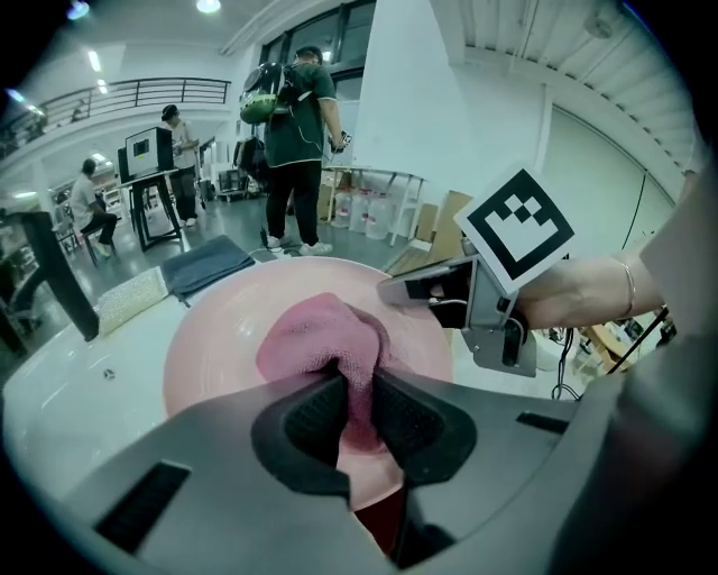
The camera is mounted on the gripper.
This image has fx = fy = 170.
| true distance the spot at <296, 240> to the spot at <477, 155> | 2.30 m. |
| distance the spot at <381, 202> to the spot at <398, 289> | 1.84 m. |
| est. distance the spot at <208, 212> to the spot at <239, 158> | 1.68 m. |
